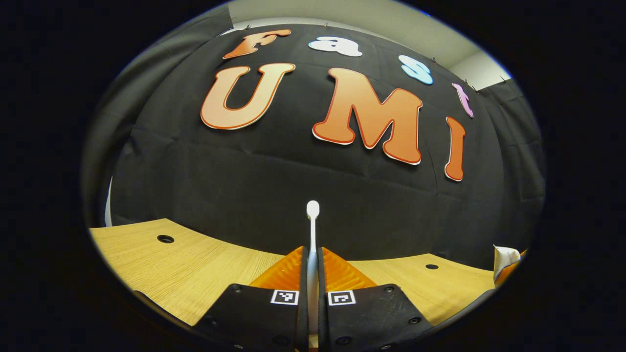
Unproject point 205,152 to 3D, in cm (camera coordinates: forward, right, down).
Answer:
(40.7, -34.1, -9.7)

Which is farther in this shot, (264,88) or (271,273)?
(264,88)

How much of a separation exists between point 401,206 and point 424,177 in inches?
6.66

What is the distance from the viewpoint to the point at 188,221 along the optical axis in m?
0.403

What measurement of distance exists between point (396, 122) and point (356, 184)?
29.9 cm

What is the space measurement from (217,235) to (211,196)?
0.153 m

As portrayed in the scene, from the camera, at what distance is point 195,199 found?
1.332 feet

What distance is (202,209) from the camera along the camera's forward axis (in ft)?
1.346

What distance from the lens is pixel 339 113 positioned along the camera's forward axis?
1.462 feet

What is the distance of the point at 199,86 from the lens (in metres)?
0.389

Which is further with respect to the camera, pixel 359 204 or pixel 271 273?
pixel 359 204

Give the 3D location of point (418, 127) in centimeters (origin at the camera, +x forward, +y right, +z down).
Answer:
(49.9, 43.2, -24.0)

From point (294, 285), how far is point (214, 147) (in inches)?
19.14

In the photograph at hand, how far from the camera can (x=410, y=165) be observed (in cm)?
49.8

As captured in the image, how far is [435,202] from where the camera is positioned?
0.517 m

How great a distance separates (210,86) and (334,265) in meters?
0.694

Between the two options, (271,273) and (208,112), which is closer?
(271,273)

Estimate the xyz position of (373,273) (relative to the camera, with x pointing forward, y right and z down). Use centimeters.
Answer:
(38.1, 19.2, 33.8)

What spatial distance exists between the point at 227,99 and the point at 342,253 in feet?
2.329

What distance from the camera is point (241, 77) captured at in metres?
0.408

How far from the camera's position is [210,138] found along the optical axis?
1.337 feet
